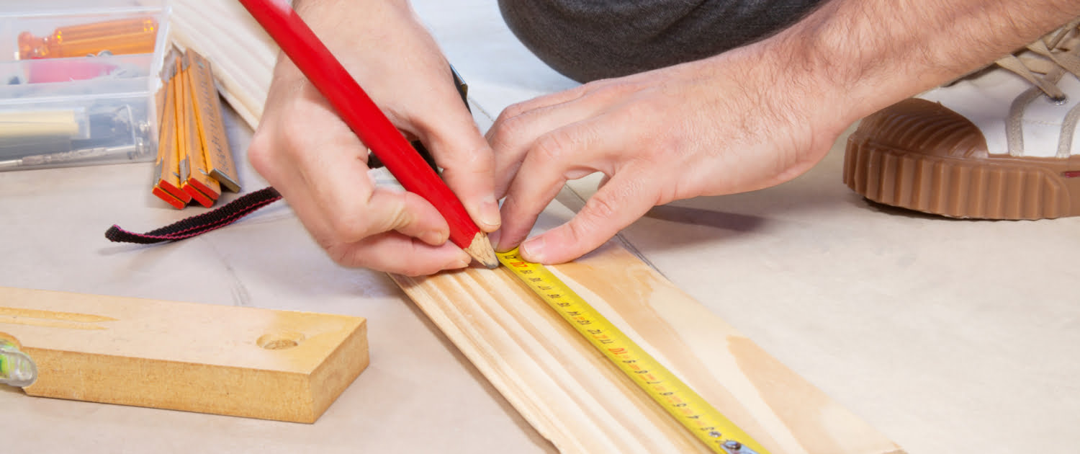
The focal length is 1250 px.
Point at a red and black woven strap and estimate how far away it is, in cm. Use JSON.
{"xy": [200, 220], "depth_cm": 69.5}
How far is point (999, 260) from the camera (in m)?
0.661
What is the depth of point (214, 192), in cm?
74.0
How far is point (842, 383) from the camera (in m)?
0.556
